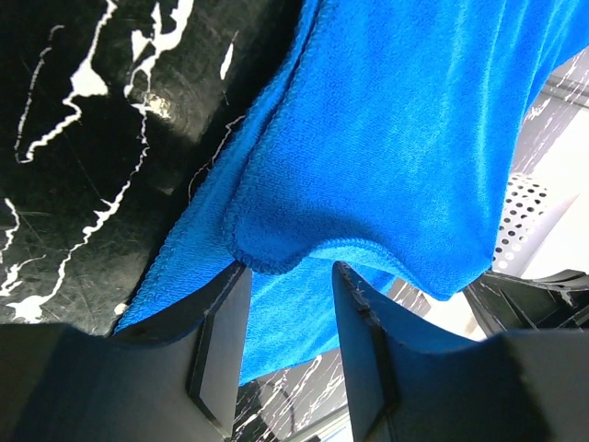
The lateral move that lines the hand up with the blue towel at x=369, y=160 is 3.8 cm right.
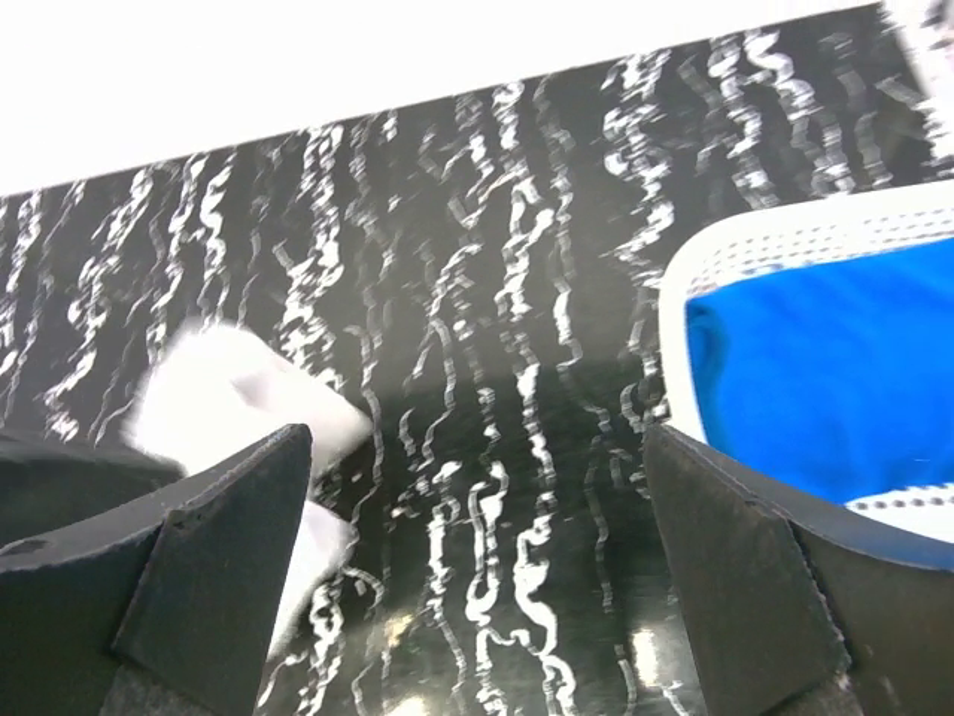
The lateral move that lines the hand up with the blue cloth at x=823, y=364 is 23.3 cm right.
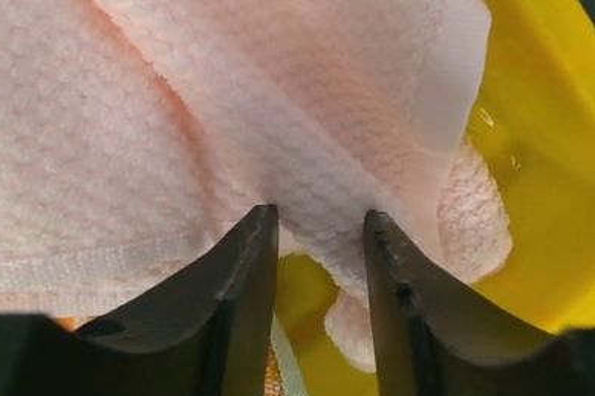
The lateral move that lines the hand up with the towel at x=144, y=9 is 3.8 cm left.
